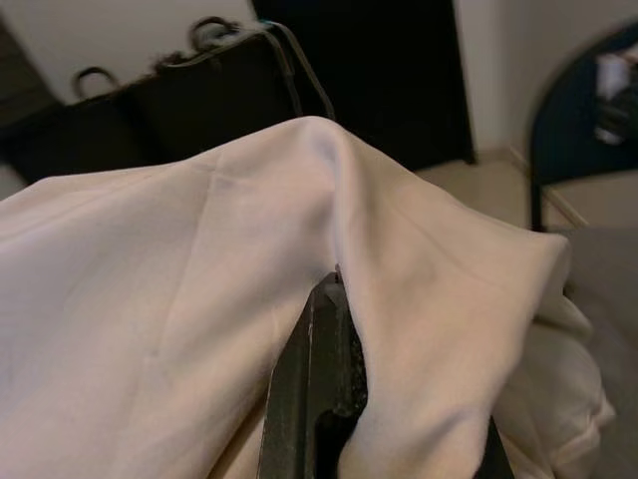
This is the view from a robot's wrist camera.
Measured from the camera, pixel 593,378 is 4.6 inches away.
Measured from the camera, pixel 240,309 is 3.6 inches away.
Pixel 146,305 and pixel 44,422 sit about 1.1 inches from each other.
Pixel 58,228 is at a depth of 3.8 inches.
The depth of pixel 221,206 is 4.3 inches.
